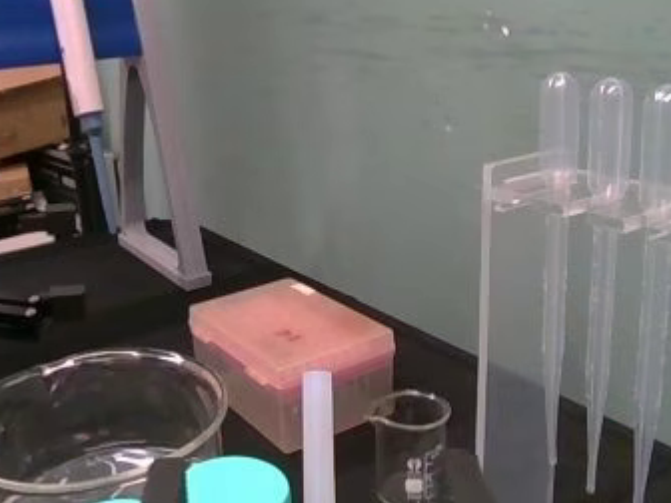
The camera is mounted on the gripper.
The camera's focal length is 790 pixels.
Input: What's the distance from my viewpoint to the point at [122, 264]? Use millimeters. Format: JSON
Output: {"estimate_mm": 746}
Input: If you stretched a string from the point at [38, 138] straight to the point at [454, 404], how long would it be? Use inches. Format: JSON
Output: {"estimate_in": 63}
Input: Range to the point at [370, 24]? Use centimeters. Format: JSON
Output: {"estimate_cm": 97}
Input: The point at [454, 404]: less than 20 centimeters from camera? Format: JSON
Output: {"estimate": false}
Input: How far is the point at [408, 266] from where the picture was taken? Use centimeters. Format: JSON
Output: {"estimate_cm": 103}
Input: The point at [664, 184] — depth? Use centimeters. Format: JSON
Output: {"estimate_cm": 25}
